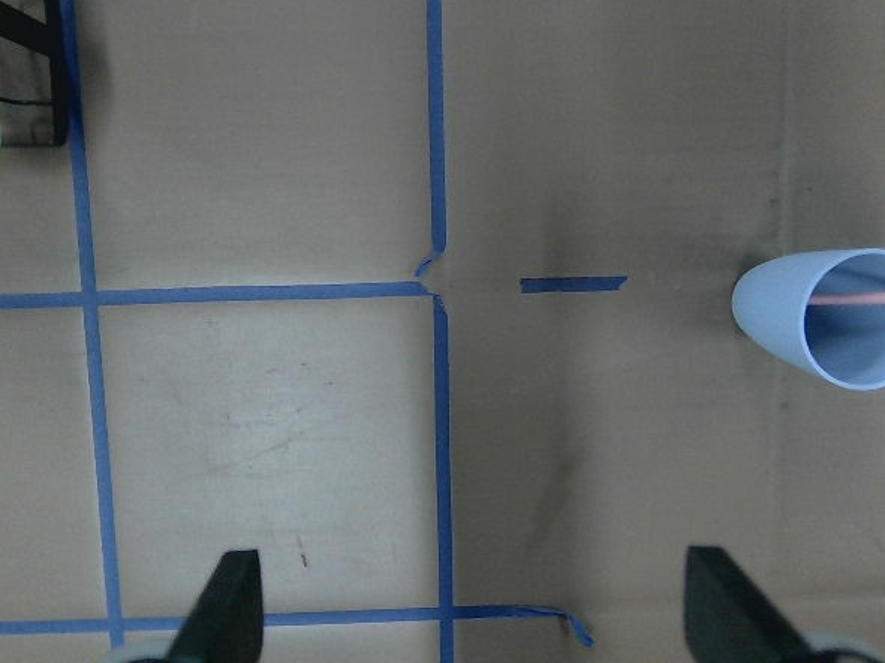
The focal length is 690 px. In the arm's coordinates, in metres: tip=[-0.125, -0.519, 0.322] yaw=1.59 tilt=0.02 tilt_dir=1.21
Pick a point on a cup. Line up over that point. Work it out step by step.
Cup: at (840, 341)
Going straight down, the gripper lands at: (431, 336)
Gap right in the image ≈ 0.260 m
Gap up in the image ≈ 0.000 m
Image right, in the arm's axes = (cos(yaw), sin(yaw)) = (cos(1.59), sin(1.59)) = (-0.019, 1.000)
Image up, in the arm's axes = (-sin(yaw), cos(yaw)) = (-1.000, -0.019)
Move = gap right × image right + gap up × image up = 0.260 × (-0.019, 1.000) + 0.000 × (-1.000, -0.019) = (-0.005, 0.260) m
Target = tip + move = (-0.125, -0.519) + (-0.005, 0.260) = (-0.130, -0.259) m
Distance to move = √((-0.005)² + 0.260²) = 0.260 m
Already lined up (within 0.02 m)? 0.260 ≥ 0.02, so no
